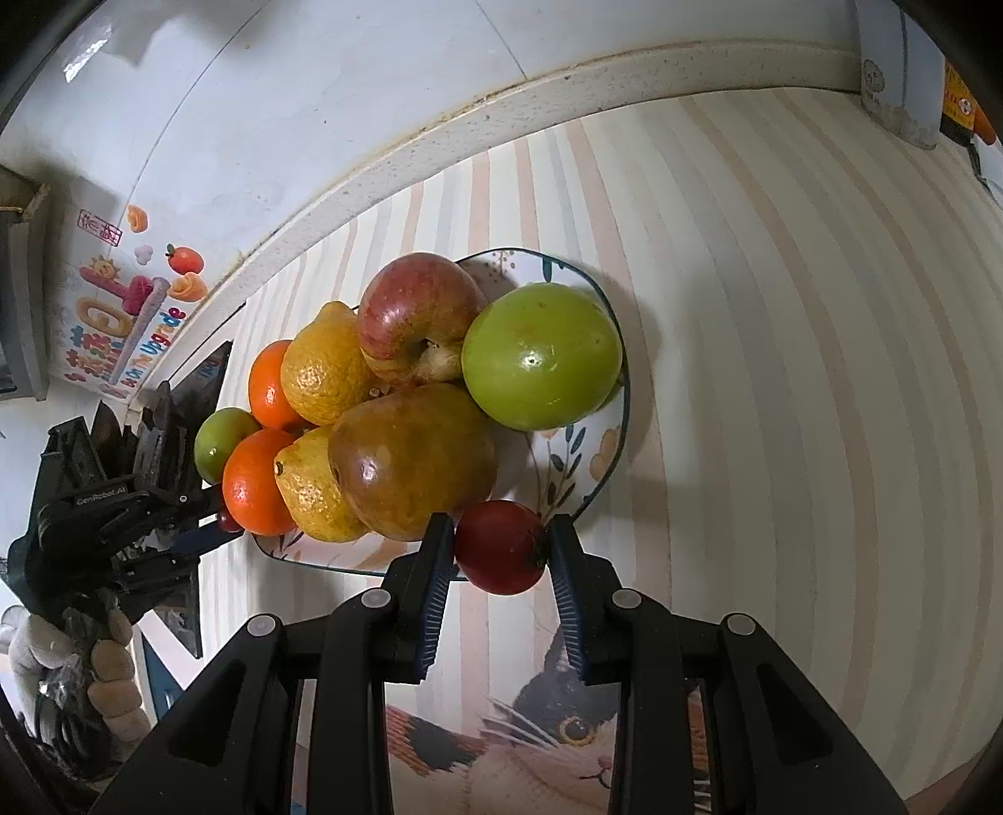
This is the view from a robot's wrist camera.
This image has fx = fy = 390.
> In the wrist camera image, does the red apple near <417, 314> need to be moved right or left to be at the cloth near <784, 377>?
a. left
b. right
b. right
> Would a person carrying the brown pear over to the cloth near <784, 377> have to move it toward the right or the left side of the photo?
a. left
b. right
b. right
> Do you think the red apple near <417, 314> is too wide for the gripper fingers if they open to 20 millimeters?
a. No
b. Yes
b. Yes
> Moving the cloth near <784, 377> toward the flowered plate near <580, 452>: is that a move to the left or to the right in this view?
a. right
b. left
b. left
